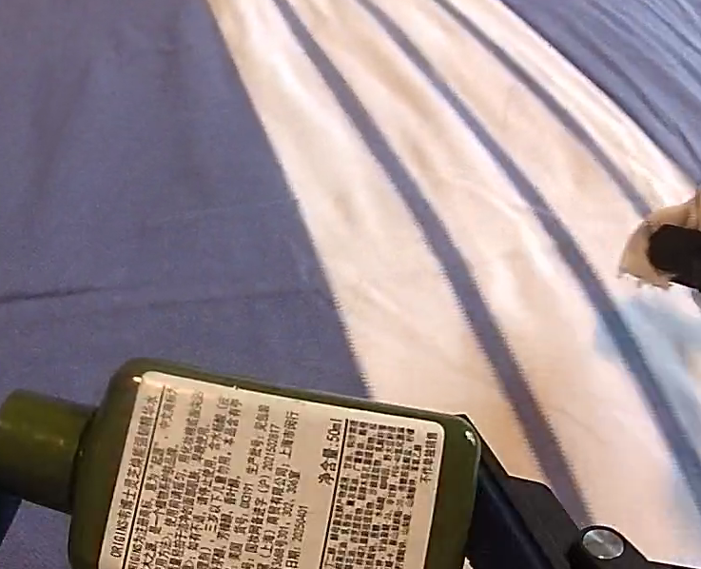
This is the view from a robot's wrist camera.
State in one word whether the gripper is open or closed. Open
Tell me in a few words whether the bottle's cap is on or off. The cap is on
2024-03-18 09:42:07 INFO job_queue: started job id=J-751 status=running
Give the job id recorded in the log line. The job id is J-751.
Let me know the depth of the point at x=157, y=179. Round it. That's 23 centimeters.
Range to the green bottle seen at x=280, y=504? Round it. I'd estimate 8 centimeters.
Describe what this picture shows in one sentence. A green bottle with a white printed label lies on its side at the bottom of the view, near black gripper parts, over a blue fabric with pale stripes.
